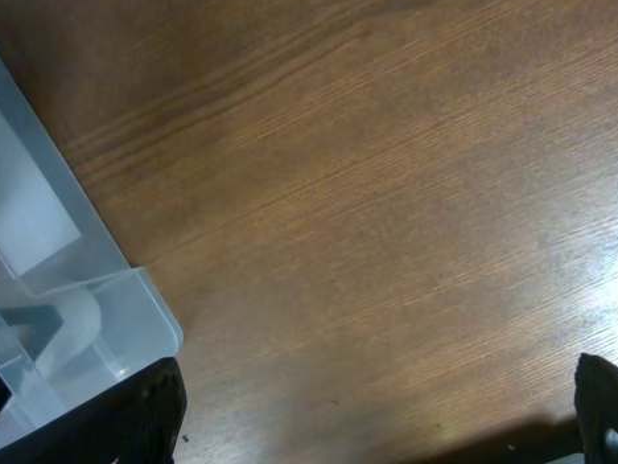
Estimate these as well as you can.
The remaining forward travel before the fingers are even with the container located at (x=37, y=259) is 22 centimetres.
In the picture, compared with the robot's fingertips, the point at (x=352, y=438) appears lower.
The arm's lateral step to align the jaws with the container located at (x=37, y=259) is 26 centimetres to the left.
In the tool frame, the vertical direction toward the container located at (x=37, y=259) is down.
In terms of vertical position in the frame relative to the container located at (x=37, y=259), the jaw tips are further down.
